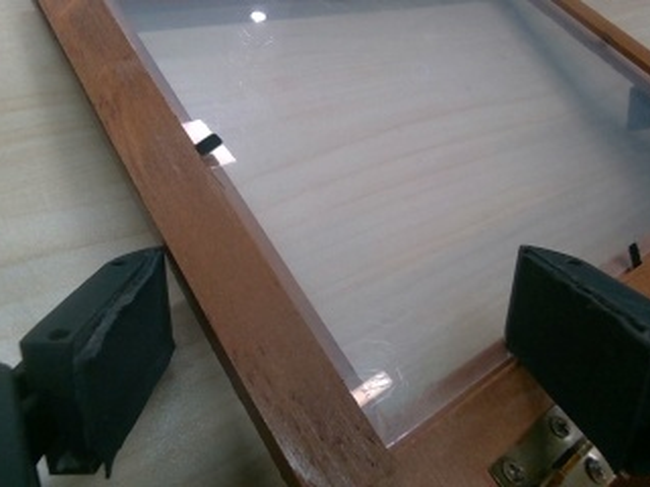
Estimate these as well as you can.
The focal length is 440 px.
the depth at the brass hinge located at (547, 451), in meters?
It's 0.084 m away.

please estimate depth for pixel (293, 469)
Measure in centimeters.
Roughly 6.8 cm from the viewpoint.

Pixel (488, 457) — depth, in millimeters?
About 81 mm from the camera.

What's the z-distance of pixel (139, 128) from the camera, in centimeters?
Estimated at 9.2 cm.

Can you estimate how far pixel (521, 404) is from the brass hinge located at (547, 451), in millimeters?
Close to 9 mm.

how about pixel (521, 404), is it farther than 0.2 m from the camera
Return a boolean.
False

